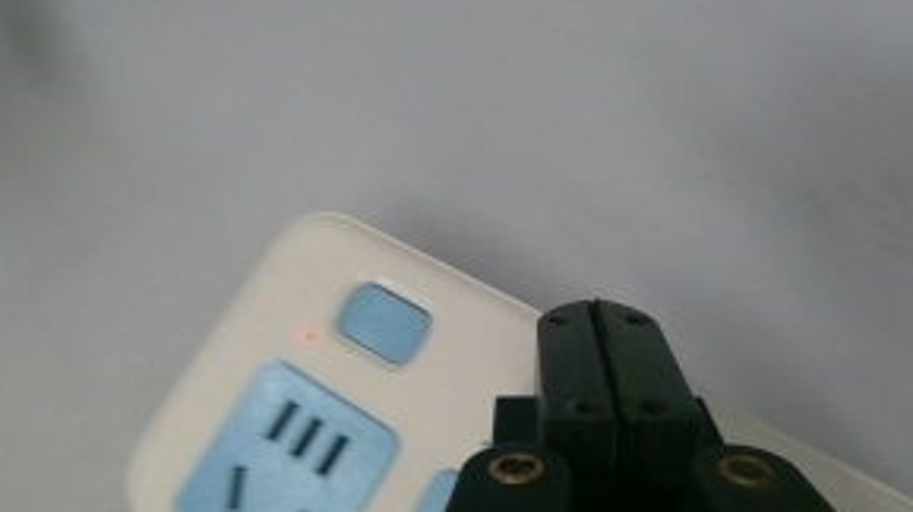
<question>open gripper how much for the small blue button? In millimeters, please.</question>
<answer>11</answer>
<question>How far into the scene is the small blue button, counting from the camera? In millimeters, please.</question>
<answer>126</answer>
